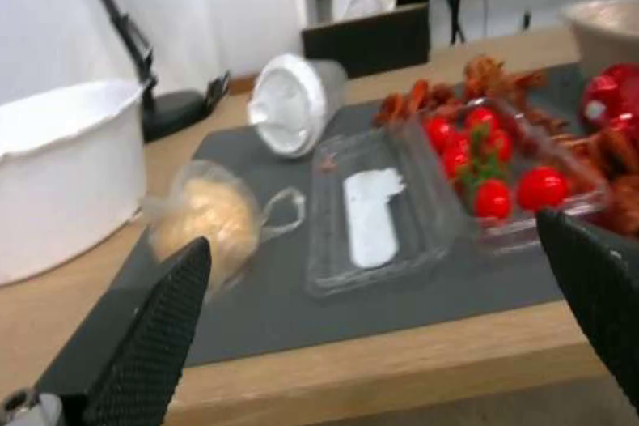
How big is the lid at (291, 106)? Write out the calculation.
Real span ≈ 8.5 cm
Opposite edges: (254, 86), (321, 123)
Apparent span = √((321 - 254)² + (123 - 86)²) = 77 px
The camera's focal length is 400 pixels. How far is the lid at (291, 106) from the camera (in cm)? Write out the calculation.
Distance = focal length · real span / apparent span = 400 · 8.5 / 77 = 44.2 cm
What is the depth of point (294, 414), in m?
0.23
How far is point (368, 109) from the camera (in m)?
0.58
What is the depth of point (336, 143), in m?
0.45
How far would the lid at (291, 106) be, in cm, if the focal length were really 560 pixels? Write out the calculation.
Distance = focal length · real span / apparent span = 560 · 8.5 / 77 = 61.8 cm
